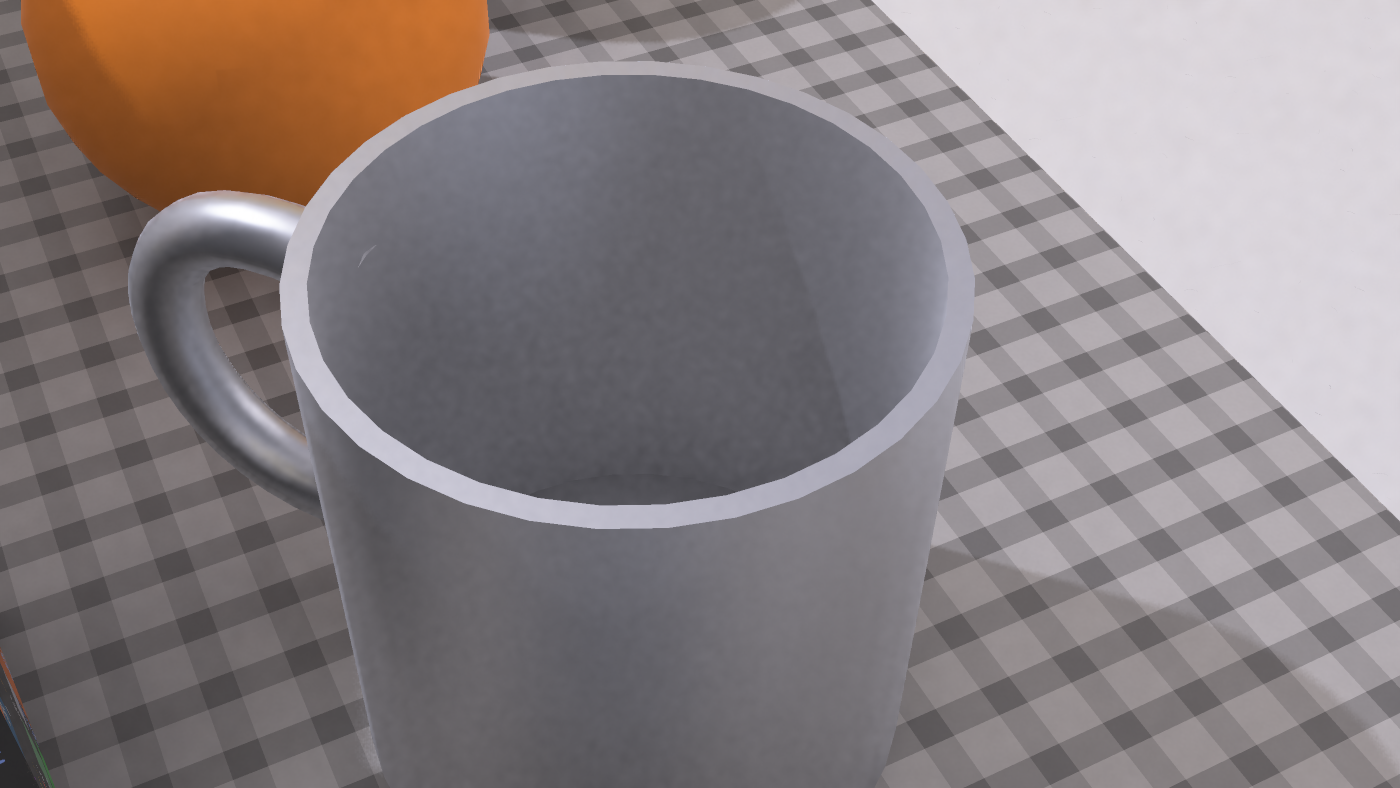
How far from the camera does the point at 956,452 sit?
28.2 centimetres

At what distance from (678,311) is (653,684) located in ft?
0.248

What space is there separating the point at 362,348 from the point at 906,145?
157 millimetres

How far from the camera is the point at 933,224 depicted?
197 millimetres

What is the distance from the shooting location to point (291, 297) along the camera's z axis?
0.610ft

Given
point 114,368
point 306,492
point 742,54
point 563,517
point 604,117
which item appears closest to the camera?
point 563,517

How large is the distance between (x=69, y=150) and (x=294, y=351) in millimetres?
179

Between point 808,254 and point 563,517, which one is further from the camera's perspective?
point 808,254

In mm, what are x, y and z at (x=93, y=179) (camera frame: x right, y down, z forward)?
(-118, -42, 327)

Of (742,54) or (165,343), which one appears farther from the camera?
(742,54)

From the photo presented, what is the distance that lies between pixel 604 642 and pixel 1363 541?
149 mm

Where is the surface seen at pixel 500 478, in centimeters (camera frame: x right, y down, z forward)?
(-3.1, 1.3, 26.2)

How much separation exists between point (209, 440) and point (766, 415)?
0.268 ft

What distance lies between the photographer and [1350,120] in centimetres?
143.0

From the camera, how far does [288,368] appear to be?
0.960 ft

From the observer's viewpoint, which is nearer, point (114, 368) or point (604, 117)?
point (604, 117)

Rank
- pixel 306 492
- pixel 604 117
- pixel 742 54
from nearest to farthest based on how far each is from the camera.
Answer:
pixel 604 117, pixel 306 492, pixel 742 54

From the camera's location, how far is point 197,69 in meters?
0.266

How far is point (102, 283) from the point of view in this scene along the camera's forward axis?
0.307 meters

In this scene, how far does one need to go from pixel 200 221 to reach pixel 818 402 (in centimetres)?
8.9

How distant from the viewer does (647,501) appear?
0.268 metres

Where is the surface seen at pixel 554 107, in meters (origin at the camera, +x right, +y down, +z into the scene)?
(-0.019, -0.037, 0.218)

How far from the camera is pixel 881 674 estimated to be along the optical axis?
0.689 ft
